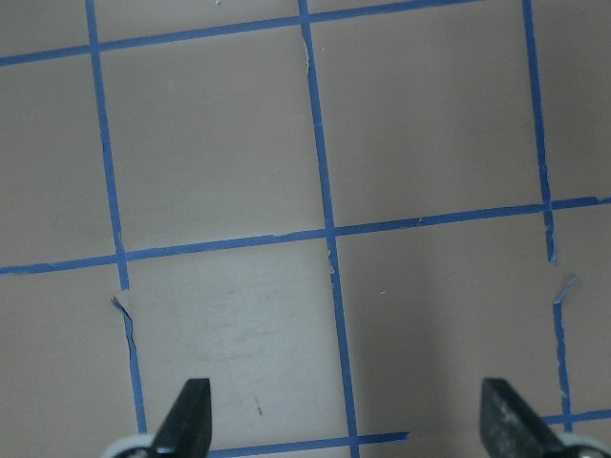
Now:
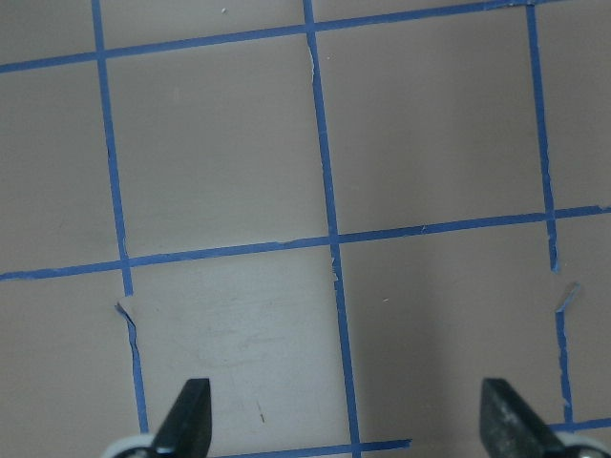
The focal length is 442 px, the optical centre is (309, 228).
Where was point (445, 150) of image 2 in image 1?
[441, 141]
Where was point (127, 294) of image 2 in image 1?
[123, 288]
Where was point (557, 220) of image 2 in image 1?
[554, 212]
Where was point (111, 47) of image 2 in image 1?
[104, 40]
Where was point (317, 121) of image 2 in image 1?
[312, 113]
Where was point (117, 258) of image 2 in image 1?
[113, 252]
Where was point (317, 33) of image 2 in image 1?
[311, 25]
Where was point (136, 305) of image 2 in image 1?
[133, 299]
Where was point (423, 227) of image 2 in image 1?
[419, 219]
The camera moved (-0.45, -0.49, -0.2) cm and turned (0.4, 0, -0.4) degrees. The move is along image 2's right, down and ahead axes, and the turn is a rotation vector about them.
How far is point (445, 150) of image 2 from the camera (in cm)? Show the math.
Match in image 1: (441, 141)
Lens distortion: small
Without the rotation = (441, 141) rotated by (-0.4, 0, 0.4) degrees = (441, 145)
Disparity in y = 145 - 150 = -5 px, too small to triangulate
Depth ≈ 49.3 cm
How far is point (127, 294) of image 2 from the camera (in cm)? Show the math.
Match in image 1: (123, 288)
Lens distortion: small
Without the rotation = (123, 288) rotated by (-0.4, 0, 0.4) degrees = (122, 290)
Disparity in x = 122 - 127 = -5 px, too small to triangulate
Depth ≈ 50.8 cm
